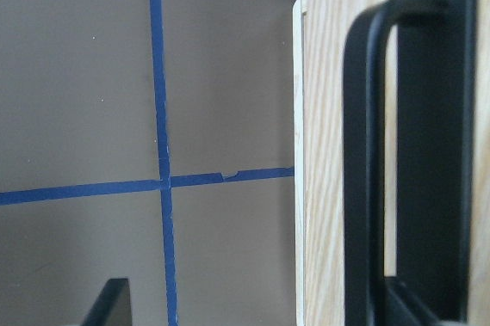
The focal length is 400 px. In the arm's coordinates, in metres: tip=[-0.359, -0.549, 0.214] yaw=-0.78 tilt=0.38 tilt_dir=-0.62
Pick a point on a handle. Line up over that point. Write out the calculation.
Handle: pixel (408, 9)
Where the gripper would land: (151, 202)
Error right in the picture ≈ 0.038 m
Error up in the picture ≈ 0.098 m
Picture right, in the arm's axes = (cos(yaw), sin(yaw)) = (cos(-0.78), sin(-0.78)) = (0.711, -0.703)
Picture up, in the arm's axes = (-sin(yaw), cos(yaw)) = (0.703, 0.711)
Move = error right × picture right + error up × picture up = 0.038 × (0.711, -0.703) + 0.098 × (0.703, 0.711) = (0.096, 0.043) m
Target = tip + move = (-0.359, -0.549) + (0.096, 0.043) = (-0.263, -0.506) m
Length of the move = √(0.096² + 0.043²) = 0.105 m
Lined up to begin with (within 0.02 m)? 0.105 ≥ 0.02, so no
